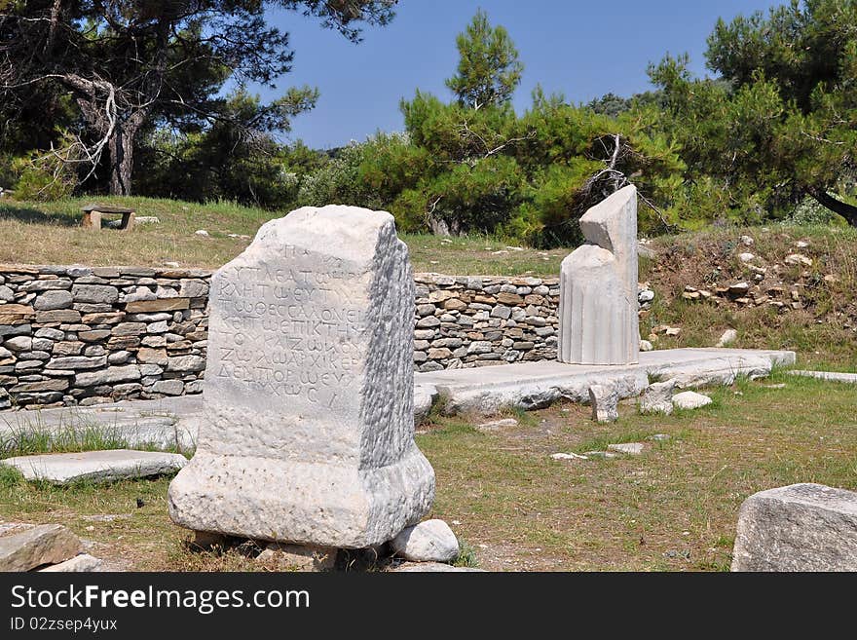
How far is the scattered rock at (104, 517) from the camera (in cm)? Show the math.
Opposite edges: (82, 518), (129, 517)
True size ~ 23.6 cm
Size in the image = sqrt((129 - 82)**2 + (518 - 517)**2) = 47 px
Focal length ~ 850 px
Depth = focal length * true size / size in the image = 850 * 23.6 / 47 = 426.8 cm
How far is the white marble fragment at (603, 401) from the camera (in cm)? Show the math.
Opposite edges: (603, 384), (604, 423)
True size ~ 37.0 cm
Size in the image = sqrt((604 - 603)**2 + (423 - 384)**2) = 39 px
Depth = focal length * true size / size in the image = 850 * 37.0 / 39 = 806.4 cm
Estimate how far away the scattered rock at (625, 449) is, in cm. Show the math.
Opposite edges: (607, 449), (644, 448)
True size ~ 29.0 cm
Size in the image = sqrt((644 - 607)**2 + (449 - 448)**2) = 37 px
Depth = focal length * true size / size in the image = 850 * 29.0 / 37 = 666.2 cm
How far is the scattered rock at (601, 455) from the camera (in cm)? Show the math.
Opposite edges: (583, 454), (616, 454)
True size ~ 25.5 cm
Size in the image = 616 - 583 = 33 px
Depth = focal length * true size / size in the image = 850 * 25.5 / 33 = 656.8 cm
